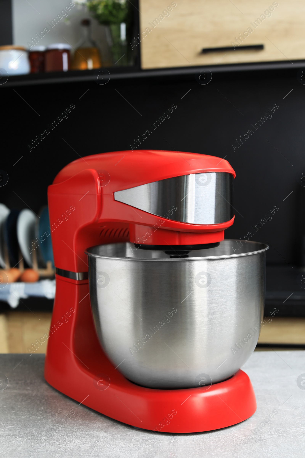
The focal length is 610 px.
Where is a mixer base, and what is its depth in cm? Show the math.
Position in the image: (126, 396)
Edges: (48, 339), (234, 423)
Span in pixels = √((234 - 48)² + (423 - 339)²) = 204 px
Actual span ≈ 26.7 cm
Distance = focal length × actual span / span in pixels = 610 × 26.7 / 204 = 79.8 cm
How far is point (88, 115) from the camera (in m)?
1.919
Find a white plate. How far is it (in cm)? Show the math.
Position in the image: (26, 233)
Edges: (26, 208), (30, 266)
Span in pixels = √((30 - 26)² + (266 - 208)²) = 58 px
Actual span ≈ 17.4 cm
Distance = focal length × actual span / span in pixels = 610 × 17.4 / 58 = 183.0 cm
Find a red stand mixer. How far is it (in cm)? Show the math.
Position in the image: (163, 267)
Edges: (129, 152), (177, 432)
Span in pixels = √((177 - 129)² + (432 - 152)²) = 284 px
Actual span ≈ 35.6 cm
Distance = focal length × actual span / span in pixels = 610 × 35.6 / 284 = 76.5 cm
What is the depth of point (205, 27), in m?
1.534
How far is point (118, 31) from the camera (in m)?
1.699
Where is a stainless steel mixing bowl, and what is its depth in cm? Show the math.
Position in the image: (178, 311)
Edges: (93, 313), (263, 308)
Span in pixels = √((263 - 93)² + (313 - 308)²) = 170 px
Actual span ≈ 20.7 cm
Distance = focal length × actual span / span in pixels = 610 × 20.7 / 170 = 74.3 cm
